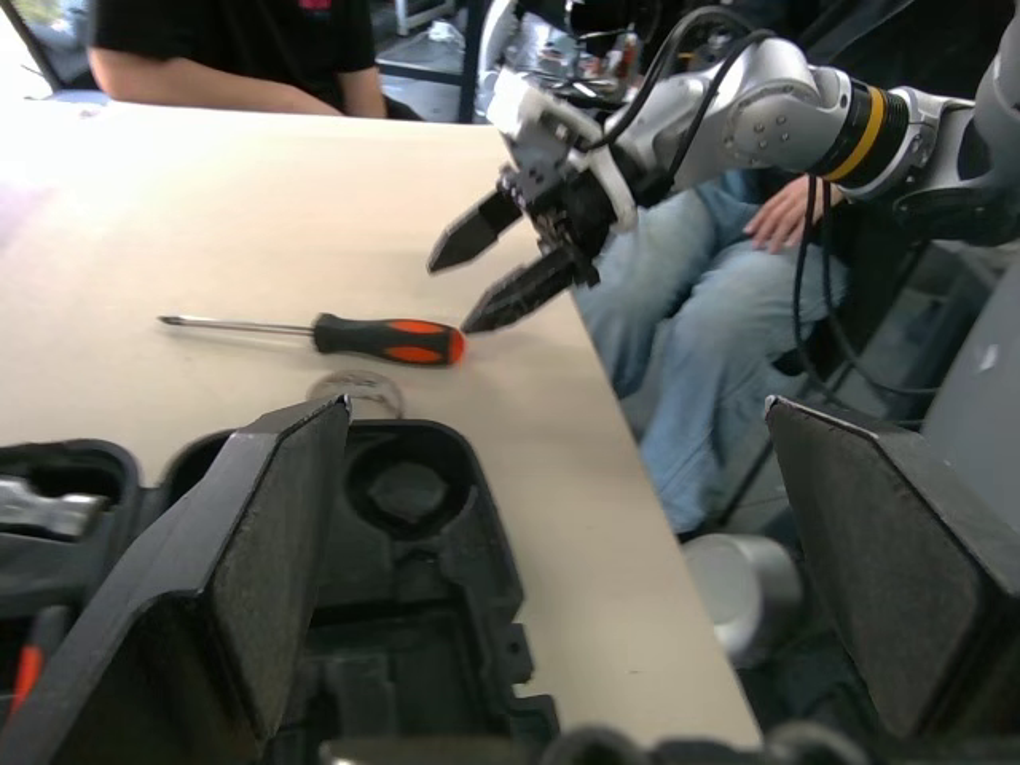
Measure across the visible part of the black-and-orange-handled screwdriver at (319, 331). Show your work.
Real size: about 18.4 cm
Edge pixels: (170, 315), (464, 348)
Apparent size = sqrt((464 - 170)^2 + (348 - 315)^2) = 296 px
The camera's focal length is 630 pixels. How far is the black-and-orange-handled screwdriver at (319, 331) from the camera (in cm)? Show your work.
Depth = focal length * real size / apparent size = 630 * 18.4 / 296 = 39.2 cm
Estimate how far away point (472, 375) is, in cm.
38.7
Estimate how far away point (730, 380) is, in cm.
89.3
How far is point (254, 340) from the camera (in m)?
0.39
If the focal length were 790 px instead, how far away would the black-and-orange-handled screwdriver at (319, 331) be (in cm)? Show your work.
Depth = focal length * real size / apparent size = 790 * 18.4 / 296 = 49.1 cm
